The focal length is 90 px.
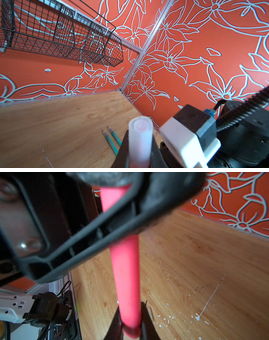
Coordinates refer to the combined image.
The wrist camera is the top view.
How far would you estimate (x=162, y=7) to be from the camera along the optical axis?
28.10 inches

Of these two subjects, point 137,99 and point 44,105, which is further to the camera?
point 137,99

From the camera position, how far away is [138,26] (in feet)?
2.129

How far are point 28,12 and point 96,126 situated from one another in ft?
1.532

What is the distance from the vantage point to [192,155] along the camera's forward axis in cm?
7.9

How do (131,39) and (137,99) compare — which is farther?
(137,99)

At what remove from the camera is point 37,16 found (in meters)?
0.305

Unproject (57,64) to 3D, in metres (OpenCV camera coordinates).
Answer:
(-0.362, -0.068, 0.430)

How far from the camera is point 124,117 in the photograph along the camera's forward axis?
63.4cm

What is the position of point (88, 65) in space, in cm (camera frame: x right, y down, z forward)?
(-28.1, -8.2, 54.7)

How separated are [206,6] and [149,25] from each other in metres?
0.376

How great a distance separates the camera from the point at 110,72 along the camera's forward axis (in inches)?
28.36

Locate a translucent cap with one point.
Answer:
(140,131)

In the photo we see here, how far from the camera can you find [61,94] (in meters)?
0.522

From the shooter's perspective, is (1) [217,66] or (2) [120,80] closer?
(1) [217,66]

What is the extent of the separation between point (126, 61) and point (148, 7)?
14.97 inches

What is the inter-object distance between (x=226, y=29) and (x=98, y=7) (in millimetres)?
714

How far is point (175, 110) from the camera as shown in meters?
0.708
